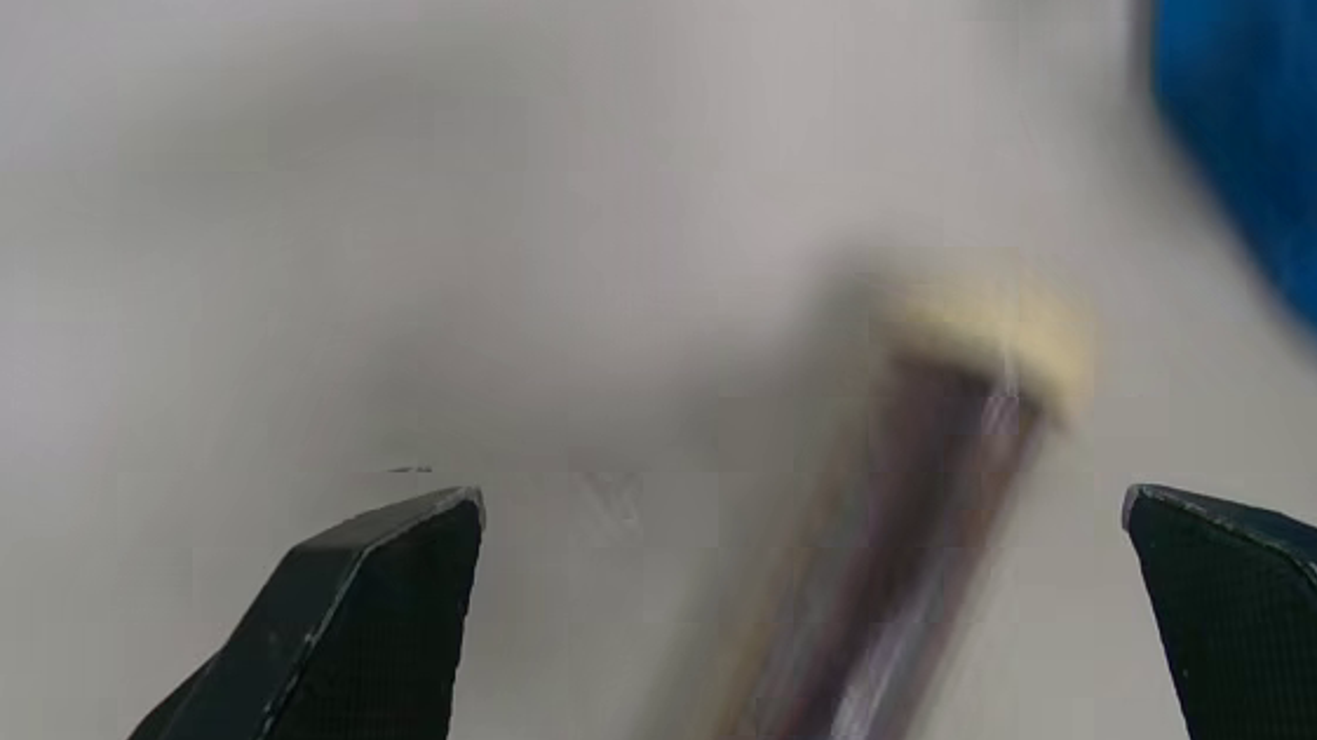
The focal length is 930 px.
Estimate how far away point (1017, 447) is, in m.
0.14
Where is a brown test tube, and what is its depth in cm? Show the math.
Pixel: (862, 616)
Edge pixels: (783, 577), (942, 653)
Apparent span = sqrt((942 - 783)^2 + (653 - 577)^2) = 176 px
Physical span ≈ 2.8 cm
Distance = focal length * physical span / apparent span = 930 * 2.8 / 176 = 14.8 cm
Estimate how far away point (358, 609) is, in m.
0.07
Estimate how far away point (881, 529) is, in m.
0.14
